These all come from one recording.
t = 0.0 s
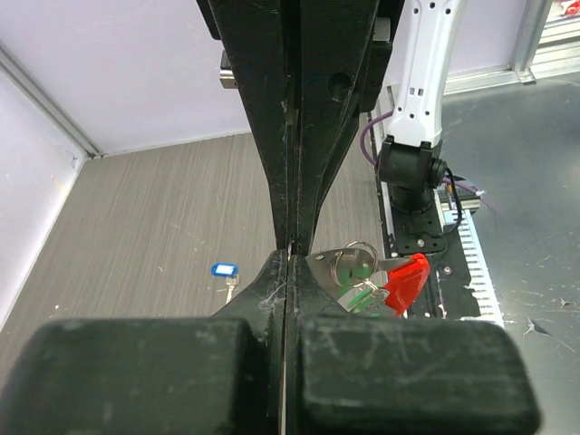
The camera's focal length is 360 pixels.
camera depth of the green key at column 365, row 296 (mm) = 176
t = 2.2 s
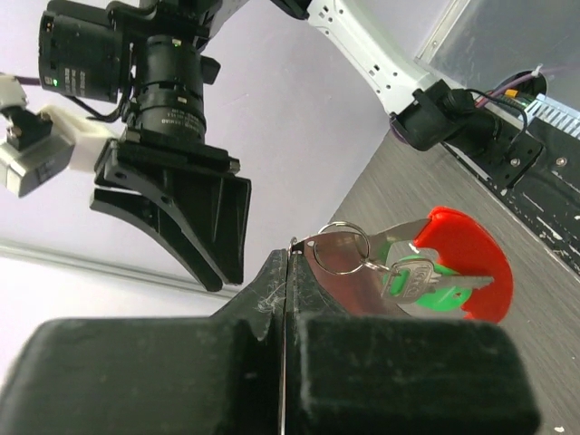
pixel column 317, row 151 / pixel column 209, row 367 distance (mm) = 843
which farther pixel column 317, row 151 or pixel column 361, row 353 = pixel column 317, row 151
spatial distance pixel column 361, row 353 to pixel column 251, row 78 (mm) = 768
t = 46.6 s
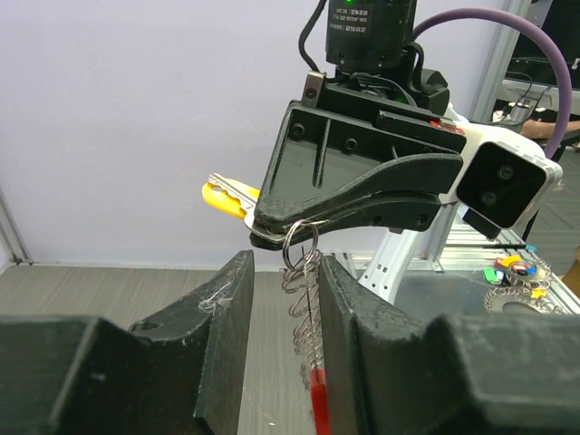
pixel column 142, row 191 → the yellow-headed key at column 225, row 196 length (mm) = 688
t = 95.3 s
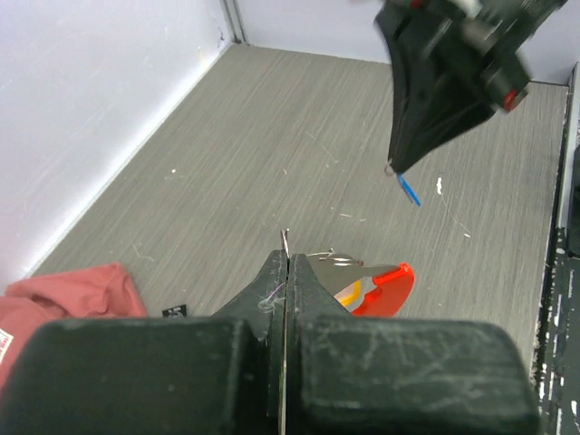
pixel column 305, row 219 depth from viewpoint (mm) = 542
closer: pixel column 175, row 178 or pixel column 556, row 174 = pixel column 556, row 174
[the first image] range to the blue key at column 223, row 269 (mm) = 597
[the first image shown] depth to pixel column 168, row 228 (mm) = 687
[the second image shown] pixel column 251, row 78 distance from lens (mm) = 733
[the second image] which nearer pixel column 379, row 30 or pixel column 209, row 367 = pixel column 209, row 367
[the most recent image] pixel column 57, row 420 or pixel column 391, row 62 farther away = pixel column 391, row 62
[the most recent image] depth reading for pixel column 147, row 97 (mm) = 708
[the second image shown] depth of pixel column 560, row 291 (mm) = 385
